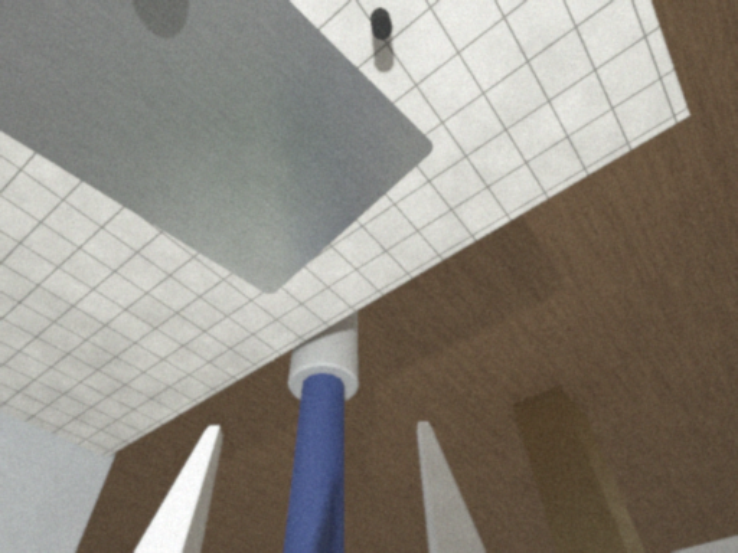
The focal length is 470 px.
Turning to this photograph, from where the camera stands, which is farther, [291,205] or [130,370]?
[130,370]

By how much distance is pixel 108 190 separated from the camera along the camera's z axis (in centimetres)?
44.3

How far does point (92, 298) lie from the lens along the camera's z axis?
1.737ft

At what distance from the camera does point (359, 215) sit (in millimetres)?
467

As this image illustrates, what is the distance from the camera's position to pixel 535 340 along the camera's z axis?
1.964 metres

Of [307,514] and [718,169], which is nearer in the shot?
[307,514]

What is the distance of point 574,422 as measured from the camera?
201.6 centimetres

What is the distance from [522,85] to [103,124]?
35.4 cm

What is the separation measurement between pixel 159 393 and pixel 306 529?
32.7 cm

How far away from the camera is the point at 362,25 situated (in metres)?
0.358

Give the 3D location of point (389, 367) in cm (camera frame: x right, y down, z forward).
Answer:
(9.1, 39.7, 205.4)

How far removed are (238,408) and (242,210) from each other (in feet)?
6.384

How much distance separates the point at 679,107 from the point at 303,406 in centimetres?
48.3

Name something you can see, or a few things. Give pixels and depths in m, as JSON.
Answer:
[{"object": "cap", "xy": [381, 23], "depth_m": 0.331}]

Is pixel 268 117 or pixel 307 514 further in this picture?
pixel 307 514

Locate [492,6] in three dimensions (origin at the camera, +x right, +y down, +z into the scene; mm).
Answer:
(92, -201, 352)

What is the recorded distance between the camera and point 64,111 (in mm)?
394

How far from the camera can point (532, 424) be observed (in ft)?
6.993
